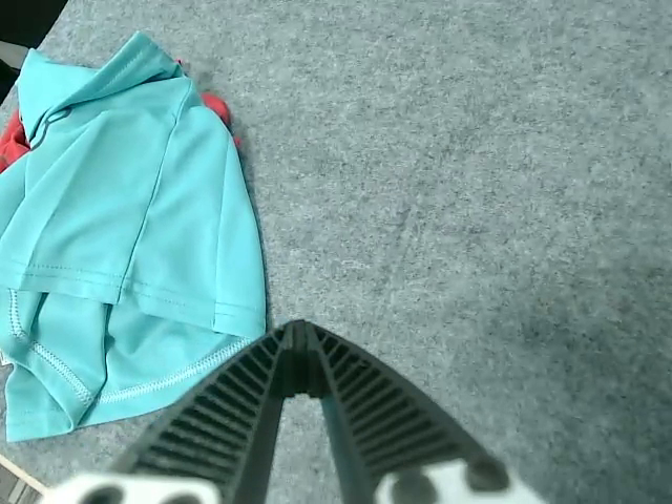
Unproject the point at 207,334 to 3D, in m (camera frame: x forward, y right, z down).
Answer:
(0.293, -0.078, 0.050)

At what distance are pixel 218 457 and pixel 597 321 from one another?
22.8cm

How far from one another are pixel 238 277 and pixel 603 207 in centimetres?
21.6

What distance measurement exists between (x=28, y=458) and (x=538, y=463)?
0.994 feet

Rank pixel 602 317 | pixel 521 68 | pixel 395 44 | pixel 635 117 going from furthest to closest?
pixel 395 44
pixel 521 68
pixel 635 117
pixel 602 317

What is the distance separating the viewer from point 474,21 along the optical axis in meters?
0.323

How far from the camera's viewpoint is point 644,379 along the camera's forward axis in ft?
0.772

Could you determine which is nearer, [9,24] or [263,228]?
[263,228]

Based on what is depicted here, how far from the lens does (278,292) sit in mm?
296

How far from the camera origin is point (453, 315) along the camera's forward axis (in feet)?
0.873

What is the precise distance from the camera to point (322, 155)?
0.319 m

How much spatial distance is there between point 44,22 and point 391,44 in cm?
61.5

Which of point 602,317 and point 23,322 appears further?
point 23,322

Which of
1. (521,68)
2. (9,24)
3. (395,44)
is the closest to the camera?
(521,68)

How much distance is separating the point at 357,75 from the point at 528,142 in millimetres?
125

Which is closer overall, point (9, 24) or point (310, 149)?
point (310, 149)

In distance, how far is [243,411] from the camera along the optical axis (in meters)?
0.097

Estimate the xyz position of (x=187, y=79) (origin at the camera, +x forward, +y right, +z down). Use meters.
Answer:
(0.334, -0.103, -0.122)

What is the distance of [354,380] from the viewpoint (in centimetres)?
10.5

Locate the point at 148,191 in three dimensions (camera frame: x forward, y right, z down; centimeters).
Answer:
(30.8, -12.0, -4.0)

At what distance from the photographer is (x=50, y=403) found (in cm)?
29.9

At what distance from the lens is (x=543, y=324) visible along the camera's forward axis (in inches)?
10.01

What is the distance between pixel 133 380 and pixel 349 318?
0.142m
